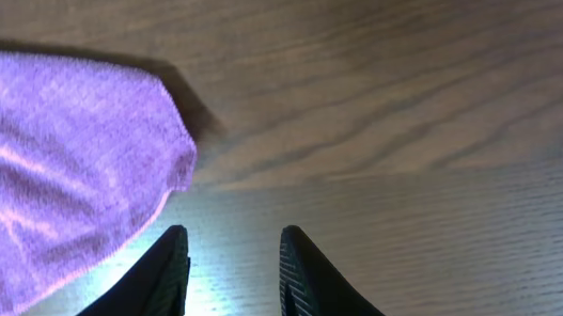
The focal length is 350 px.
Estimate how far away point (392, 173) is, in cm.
22.3
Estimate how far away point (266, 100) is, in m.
0.228
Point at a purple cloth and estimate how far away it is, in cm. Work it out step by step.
Pixel: (46, 153)
Edges: (44, 56), (44, 295)
Span in pixels = 295 - 56 = 239 px
Actual span: about 16.0 cm
Distance from the camera = focal length * actual span / span in pixels = 350 * 16.0 / 239 = 23.4 cm
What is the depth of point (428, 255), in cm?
22.3
